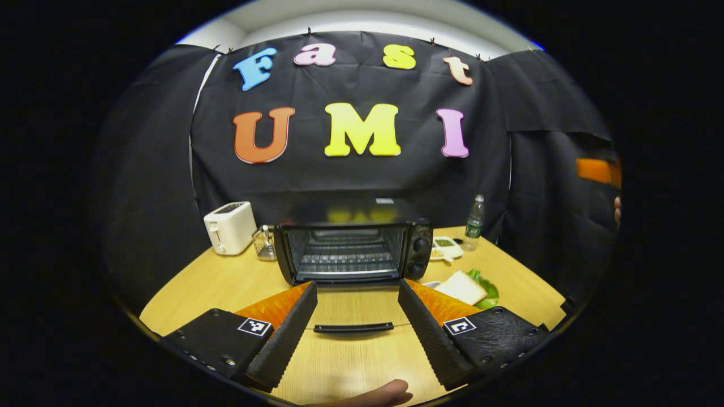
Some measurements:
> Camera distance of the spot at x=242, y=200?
About 0.695 metres
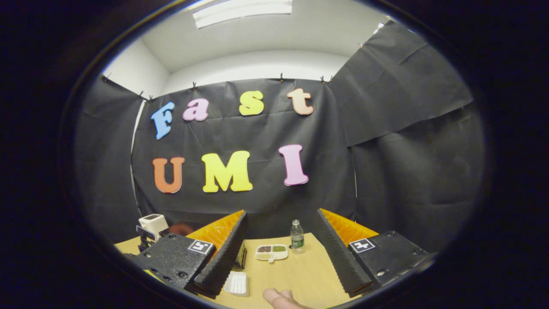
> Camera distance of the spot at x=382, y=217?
About 0.600 metres
